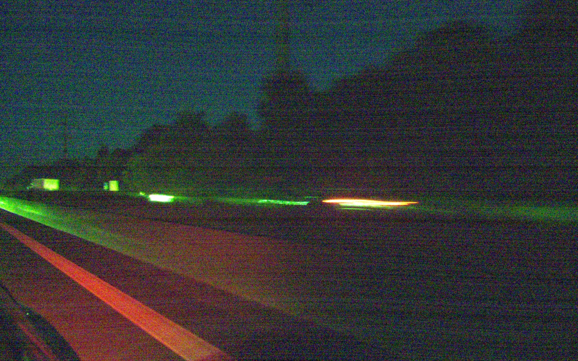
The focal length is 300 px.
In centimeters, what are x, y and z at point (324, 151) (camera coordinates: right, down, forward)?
(457, -313, 3424)

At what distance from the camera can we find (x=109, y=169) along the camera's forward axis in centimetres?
6874

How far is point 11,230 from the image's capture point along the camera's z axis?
34.3ft

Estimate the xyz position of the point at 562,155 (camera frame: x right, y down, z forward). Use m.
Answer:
(16.67, -1.39, 18.02)

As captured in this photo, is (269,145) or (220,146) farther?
(220,146)

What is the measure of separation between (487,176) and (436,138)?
4529 mm

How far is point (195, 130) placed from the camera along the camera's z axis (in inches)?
2202

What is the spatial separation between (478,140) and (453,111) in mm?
4032

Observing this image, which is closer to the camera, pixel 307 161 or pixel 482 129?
pixel 482 129

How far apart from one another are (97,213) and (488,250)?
8.78 m

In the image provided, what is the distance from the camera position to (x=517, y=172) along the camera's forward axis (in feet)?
62.5

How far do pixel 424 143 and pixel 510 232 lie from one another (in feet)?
82.7

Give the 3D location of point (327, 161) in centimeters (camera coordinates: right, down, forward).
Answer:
(485, -201, 3372)

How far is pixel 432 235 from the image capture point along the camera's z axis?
9.12 feet

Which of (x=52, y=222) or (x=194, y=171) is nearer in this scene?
(x=52, y=222)

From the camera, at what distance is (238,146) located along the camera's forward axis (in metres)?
47.3

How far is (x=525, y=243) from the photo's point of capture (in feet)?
7.68

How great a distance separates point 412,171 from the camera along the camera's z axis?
83.0 feet

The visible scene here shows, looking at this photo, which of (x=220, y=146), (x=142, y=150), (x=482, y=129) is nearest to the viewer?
(x=482, y=129)

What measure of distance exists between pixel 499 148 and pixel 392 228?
23.1 m

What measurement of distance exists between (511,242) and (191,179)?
52093mm

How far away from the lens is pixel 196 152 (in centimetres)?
5212

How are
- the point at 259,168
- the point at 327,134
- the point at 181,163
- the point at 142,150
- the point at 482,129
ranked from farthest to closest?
the point at 142,150 → the point at 181,163 → the point at 259,168 → the point at 327,134 → the point at 482,129
